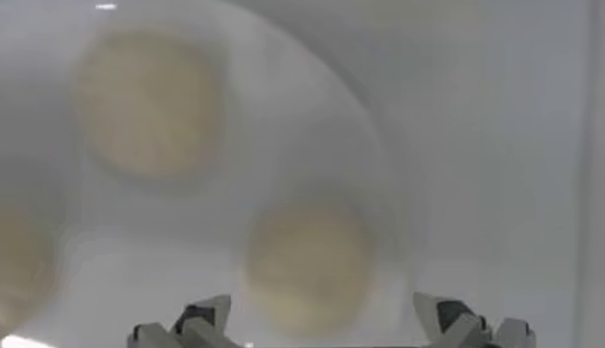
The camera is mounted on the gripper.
**Question:** Tell me how far into the scene pixel (473, 82) sits, measured from the camera.
(A) 0.551 metres (B) 0.350 metres
**Answer:** B

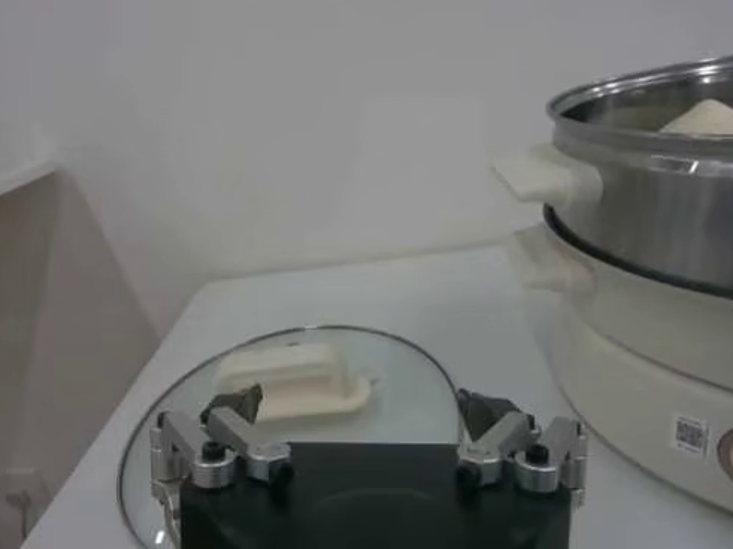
**Question:** Tell me how far into the scene pixel (97, 363) sits, measured from the camera.
(A) 0.786 metres (B) 1.504 metres (C) 0.410 metres
**Answer:** A

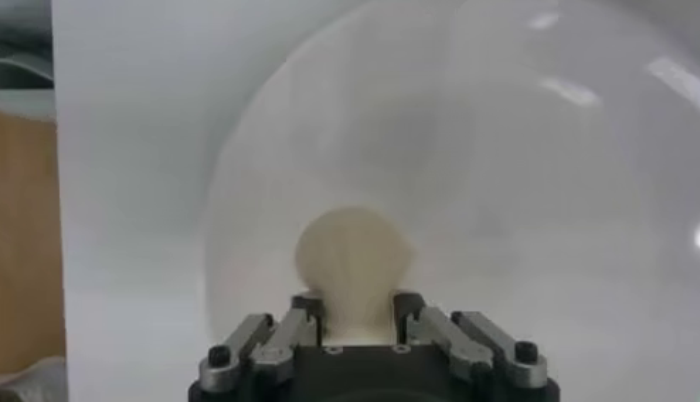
**Question:** Tell me how far into the scene pixel (534, 285) sits, measured from the camera.
(A) 0.280 metres (B) 0.132 metres
**Answer:** A

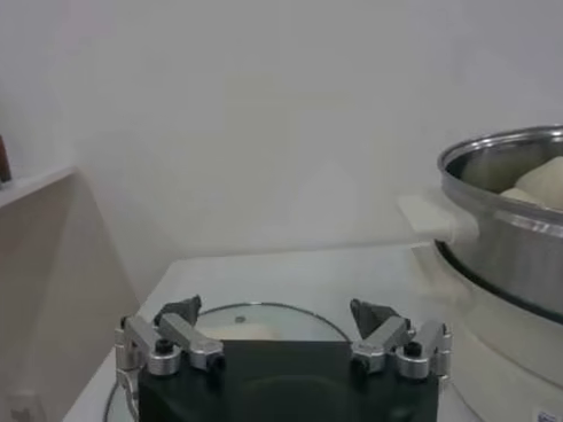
**Question:** Tell me how far into the scene pixel (542, 225) sits, measured from the camera.
(A) 0.233 metres (B) 0.433 metres (C) 0.125 metres
**Answer:** A

